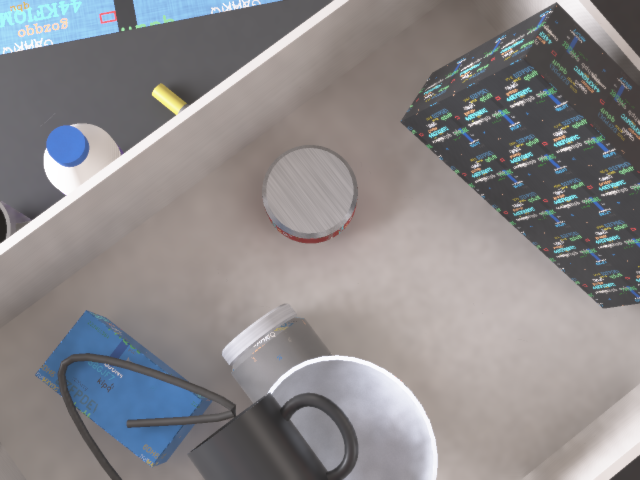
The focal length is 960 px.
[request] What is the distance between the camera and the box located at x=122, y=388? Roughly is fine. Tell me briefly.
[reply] Estimated at 0.78 m.
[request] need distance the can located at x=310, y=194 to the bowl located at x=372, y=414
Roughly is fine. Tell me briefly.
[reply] The distance is about 0.21 m.
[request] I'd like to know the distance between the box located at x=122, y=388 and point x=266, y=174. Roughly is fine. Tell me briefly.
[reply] It's about 0.22 m.
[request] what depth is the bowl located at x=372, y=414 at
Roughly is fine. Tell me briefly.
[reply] The camera is 0.74 m from the bowl located at x=372, y=414.
